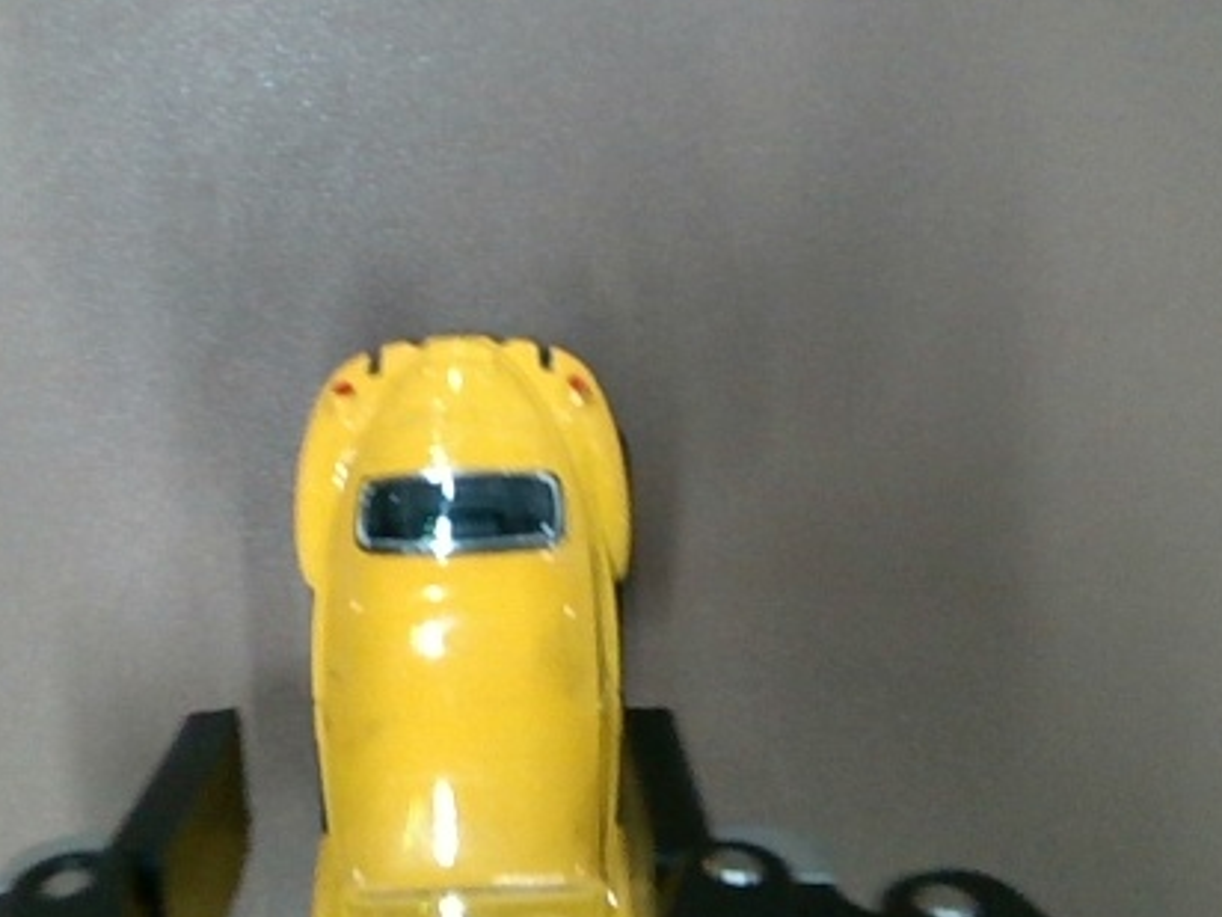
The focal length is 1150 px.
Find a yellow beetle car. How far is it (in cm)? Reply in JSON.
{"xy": [464, 511], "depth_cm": 14.1}
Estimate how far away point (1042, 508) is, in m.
0.181
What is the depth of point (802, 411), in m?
0.178
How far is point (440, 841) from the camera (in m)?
0.135
